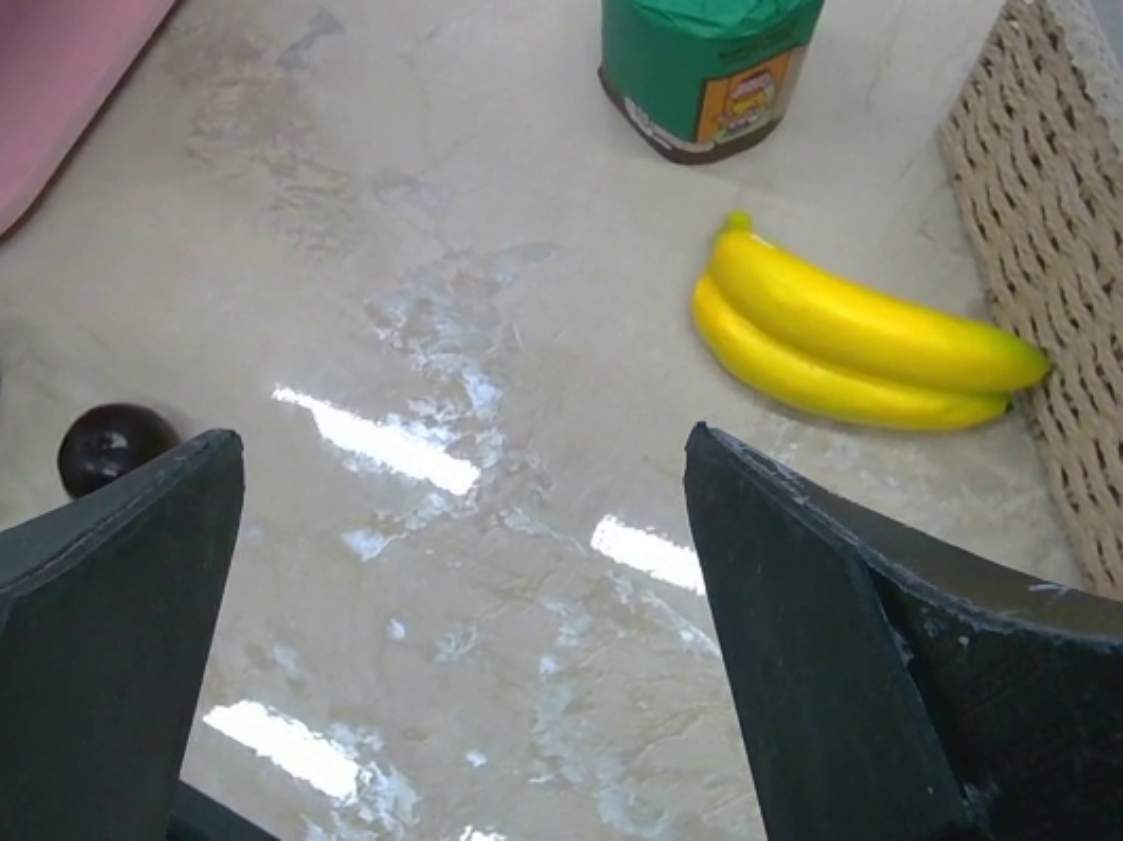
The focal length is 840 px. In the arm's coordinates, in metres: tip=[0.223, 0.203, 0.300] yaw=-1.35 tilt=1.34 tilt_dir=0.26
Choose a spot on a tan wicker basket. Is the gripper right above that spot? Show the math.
Tan wicker basket: at (1024, 185)
Where the gripper would land: (581, 643)
Gap right in the picture ≈ 0.223 m
Gap up in the picture ≈ 0.188 m
Picture right, in the arm's axes = (cos(yaw), sin(yaw)) = (cos(-1.35), sin(-1.35)) = (0.219, -0.976)
Picture up, in the arm's axes = (-sin(yaw), cos(yaw)) = (0.976, 0.219)
Move = gap right * picture right + gap up * picture up = 0.223 * (0.219, -0.976) + 0.188 * (0.976, 0.219) = (0.232, -0.176) m
Goal = tip + move = (0.223, 0.203) + (0.232, -0.176) = (0.455, 0.027) m
Distance to move = sqrt(0.232^2 + (-0.176)^2) = 0.291 m
Lined up (within 0.02 m)? 0.291 >= 0.02, so no
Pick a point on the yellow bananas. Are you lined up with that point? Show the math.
Yellow bananas: at (833, 323)
Where the gripper would land: (581, 643)
Gap right in the picture ≈ 0.127 m
Gap up in the picture ≈ 0.128 m
Picture right, in the arm's axes = (cos(yaw), sin(yaw)) = (cos(-1.35), sin(-1.35)) = (0.219, -0.976)
Picture up, in the arm's axes = (-sin(yaw), cos(yaw)) = (0.976, 0.219)
Move = gap right * picture right + gap up * picture up = 0.127 * (0.219, -0.976) + 0.128 * (0.976, 0.219) = (0.153, -0.096) m
Goal = tip + move = (0.223, 0.203) + (0.153, -0.096) = (0.376, 0.107) m
Distance to move = sqrt(0.153^2 + (-0.096)^2) = 0.181 m
Lined up (within 0.02 m)? 0.181 >= 0.02, so no
